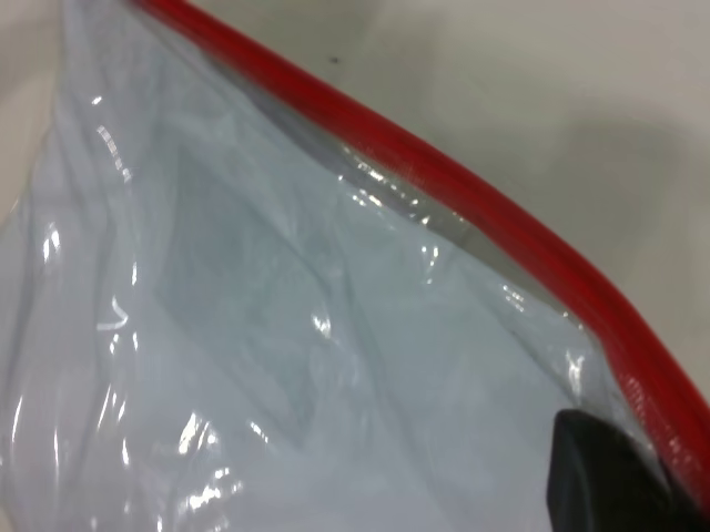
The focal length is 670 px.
What's the depth of pixel [688, 469] in this frame, in inches?
4.3 inches

What's the depth of pixel [678, 172] in this frame, in inches?
7.7 inches

What's the depth of pixel [500, 30] in this frame, in inches?
9.3 inches

What's the depth of pixel [523, 43] in this frame, in inches?
9.1 inches

What's the depth of pixel [662, 448] in this frame, in inches?
4.6 inches

What's the depth of pixel [608, 220] in this frame, in inches?
7.9 inches

Pixel [700, 41] is less than 13 inches from camera, true? (Y/N)
Y

